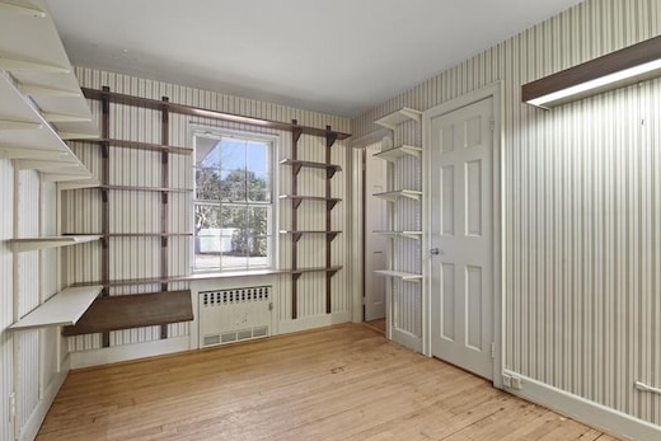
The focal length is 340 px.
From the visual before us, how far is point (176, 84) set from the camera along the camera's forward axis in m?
3.72

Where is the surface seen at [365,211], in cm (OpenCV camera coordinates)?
(52, -12, 487)

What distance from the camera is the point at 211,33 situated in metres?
2.77

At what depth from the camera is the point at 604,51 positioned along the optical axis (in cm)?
207

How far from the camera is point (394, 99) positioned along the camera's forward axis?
13.1 feet

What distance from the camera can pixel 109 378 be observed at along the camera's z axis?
9.94 ft

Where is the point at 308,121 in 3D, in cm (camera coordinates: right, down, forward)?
(-27, -129, 449)

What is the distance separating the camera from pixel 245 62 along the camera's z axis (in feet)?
10.6

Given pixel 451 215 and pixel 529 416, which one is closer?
pixel 529 416

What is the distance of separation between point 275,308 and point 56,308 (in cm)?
220

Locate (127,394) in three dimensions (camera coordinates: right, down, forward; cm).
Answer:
(-157, 136, 272)

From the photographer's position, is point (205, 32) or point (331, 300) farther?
point (331, 300)

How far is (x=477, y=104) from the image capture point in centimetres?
292

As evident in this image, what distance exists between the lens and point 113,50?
3.04m

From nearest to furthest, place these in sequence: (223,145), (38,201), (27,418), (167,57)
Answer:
(27,418)
(38,201)
(167,57)
(223,145)

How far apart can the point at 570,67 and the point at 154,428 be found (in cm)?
351

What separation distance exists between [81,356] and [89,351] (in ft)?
0.22

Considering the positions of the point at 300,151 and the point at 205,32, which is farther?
the point at 300,151

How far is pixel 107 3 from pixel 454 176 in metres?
2.95

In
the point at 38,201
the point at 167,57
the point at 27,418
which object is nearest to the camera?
the point at 27,418

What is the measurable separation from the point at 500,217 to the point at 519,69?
1.16m

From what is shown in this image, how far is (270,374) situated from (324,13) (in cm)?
294

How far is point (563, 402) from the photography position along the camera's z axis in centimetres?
221
